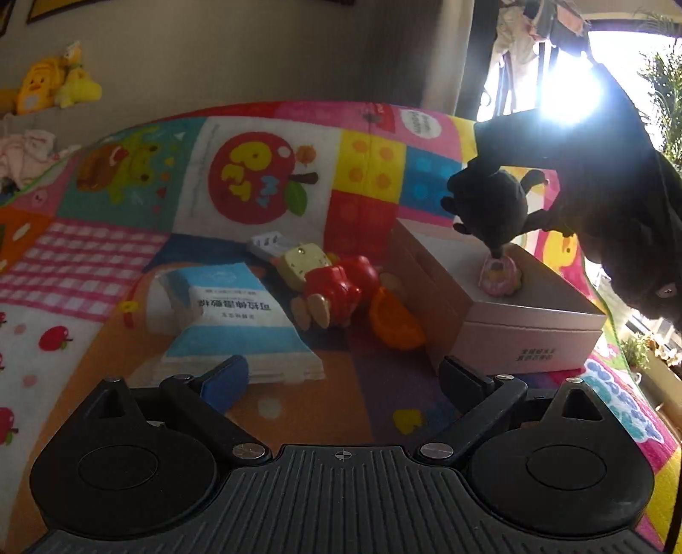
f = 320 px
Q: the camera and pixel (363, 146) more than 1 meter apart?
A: Nope
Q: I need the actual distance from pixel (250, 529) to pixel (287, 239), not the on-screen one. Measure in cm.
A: 36.5 centimeters
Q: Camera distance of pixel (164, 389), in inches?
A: 3.3 inches
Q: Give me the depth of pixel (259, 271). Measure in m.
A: 0.328 meters
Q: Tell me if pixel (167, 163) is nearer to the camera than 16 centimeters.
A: Nope
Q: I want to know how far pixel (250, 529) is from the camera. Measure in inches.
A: 1.5 inches
